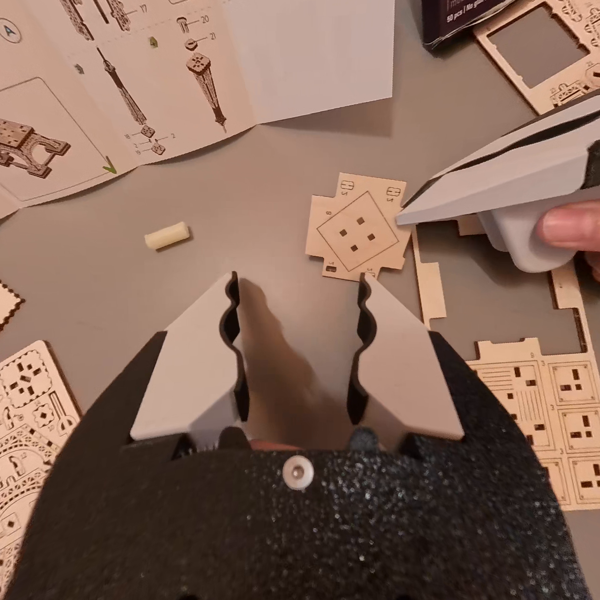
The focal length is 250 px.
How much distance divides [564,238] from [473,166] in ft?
0.154

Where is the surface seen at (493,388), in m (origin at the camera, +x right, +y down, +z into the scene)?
(0.110, 0.050, 0.143)

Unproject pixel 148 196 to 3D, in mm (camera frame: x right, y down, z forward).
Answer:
(-102, -70, 169)

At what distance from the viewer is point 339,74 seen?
0.138 meters

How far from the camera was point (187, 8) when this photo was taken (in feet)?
0.416

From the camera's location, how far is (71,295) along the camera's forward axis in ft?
0.537

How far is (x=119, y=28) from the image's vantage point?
0.406ft

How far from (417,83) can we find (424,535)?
0.232 metres

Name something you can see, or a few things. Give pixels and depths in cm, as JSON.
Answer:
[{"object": "unfolded instruction sheet", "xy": [113, 80], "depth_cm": 13.7}, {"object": "dark box", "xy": [460, 20], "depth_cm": 15.6}, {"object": "small cream cylinder", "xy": [167, 235], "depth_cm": 15.7}, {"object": "flat cross-shaped wooden plate", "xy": [357, 230], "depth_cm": 13.8}]

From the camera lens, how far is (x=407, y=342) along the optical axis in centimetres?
8.7

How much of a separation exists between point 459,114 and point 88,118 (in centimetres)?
22.9

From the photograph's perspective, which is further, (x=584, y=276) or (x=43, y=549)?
(x=584, y=276)

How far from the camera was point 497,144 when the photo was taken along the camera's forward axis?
12.3 centimetres

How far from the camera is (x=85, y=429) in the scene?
61 millimetres

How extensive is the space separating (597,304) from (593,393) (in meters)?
0.051

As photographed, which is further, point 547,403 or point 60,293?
point 60,293

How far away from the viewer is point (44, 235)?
0.555 ft

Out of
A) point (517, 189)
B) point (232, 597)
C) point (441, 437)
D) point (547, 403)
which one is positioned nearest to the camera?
point (232, 597)
